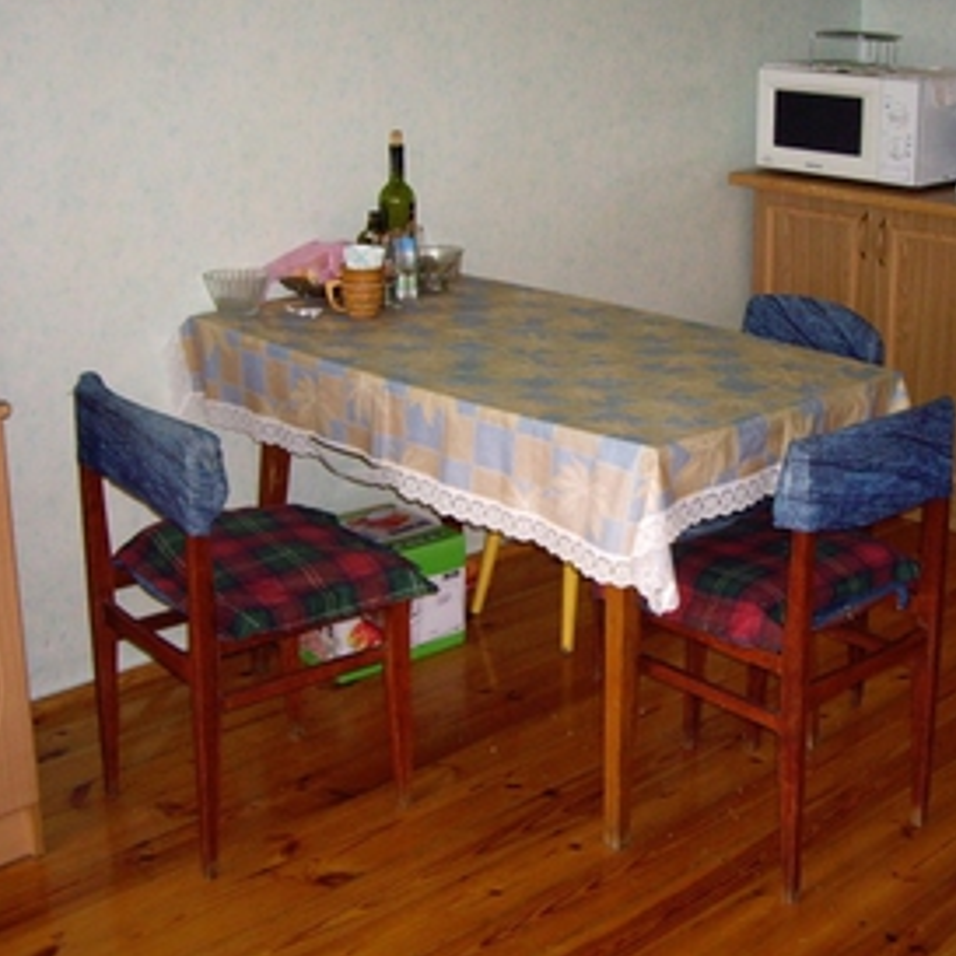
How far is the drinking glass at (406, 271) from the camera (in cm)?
354.0
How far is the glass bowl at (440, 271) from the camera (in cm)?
371.9
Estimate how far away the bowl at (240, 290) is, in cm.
350.5
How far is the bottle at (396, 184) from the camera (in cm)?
371.3
